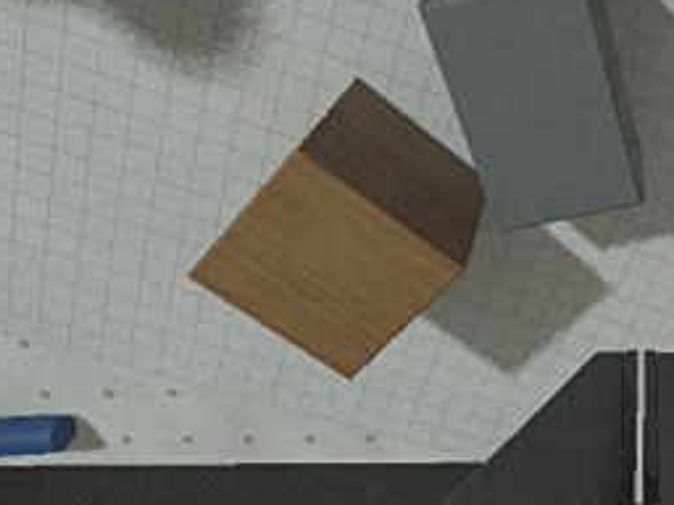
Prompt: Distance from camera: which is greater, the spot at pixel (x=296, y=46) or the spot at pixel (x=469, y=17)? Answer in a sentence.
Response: For the spot at pixel (x=296, y=46) versus the spot at pixel (x=469, y=17), the deeper object is the spot at pixel (x=296, y=46).

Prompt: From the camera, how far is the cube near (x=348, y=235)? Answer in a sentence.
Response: The picture puts the cube near (x=348, y=235) at a depth of 202 millimeters.

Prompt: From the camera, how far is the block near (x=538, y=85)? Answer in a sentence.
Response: The estimated depth of the block near (x=538, y=85) from the camera is 181 millimeters.

